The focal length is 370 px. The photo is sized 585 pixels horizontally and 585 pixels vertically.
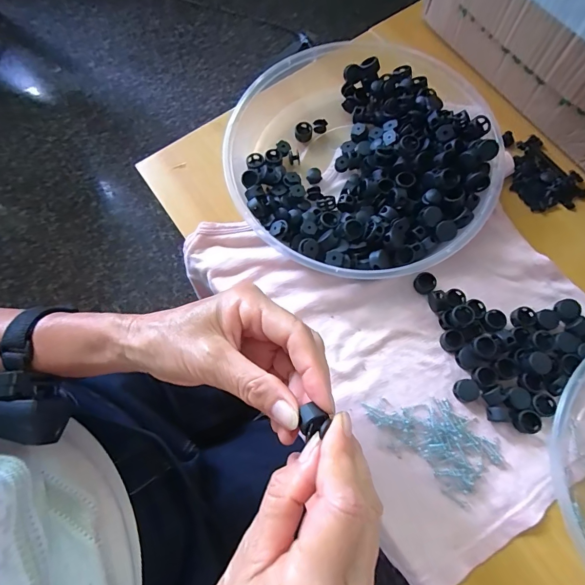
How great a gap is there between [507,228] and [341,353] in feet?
0.608

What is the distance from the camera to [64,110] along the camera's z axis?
3.399ft

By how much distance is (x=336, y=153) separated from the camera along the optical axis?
0.358 metres

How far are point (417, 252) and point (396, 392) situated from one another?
0.116 metres

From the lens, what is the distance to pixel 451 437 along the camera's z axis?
27.4cm

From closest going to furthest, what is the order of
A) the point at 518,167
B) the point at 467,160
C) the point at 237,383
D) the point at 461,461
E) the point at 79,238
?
the point at 237,383, the point at 461,461, the point at 467,160, the point at 518,167, the point at 79,238

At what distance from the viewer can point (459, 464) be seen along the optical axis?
0.875 ft

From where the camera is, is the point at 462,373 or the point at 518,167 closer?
the point at 462,373

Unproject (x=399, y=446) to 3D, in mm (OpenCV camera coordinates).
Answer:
(81, 116, 276)

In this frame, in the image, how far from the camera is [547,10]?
28.5 cm

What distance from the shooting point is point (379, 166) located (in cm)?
33.1

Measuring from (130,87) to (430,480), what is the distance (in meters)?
1.217

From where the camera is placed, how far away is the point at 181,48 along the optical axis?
1096mm

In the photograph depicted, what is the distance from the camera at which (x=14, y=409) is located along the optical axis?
24.0 cm

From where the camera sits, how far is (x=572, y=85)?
0.302 m

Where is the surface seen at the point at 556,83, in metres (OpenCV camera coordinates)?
(0.224, -0.177, 0.313)

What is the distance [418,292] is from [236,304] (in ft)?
0.558

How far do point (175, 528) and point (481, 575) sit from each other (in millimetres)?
272

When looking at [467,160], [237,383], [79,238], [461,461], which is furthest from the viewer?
[79,238]

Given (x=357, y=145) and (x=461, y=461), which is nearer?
(x=461, y=461)

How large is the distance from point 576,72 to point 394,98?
0.459 feet

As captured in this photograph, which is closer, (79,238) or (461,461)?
(461,461)

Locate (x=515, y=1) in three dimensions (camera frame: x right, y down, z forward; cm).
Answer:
(18.3, -23.8, 30.2)
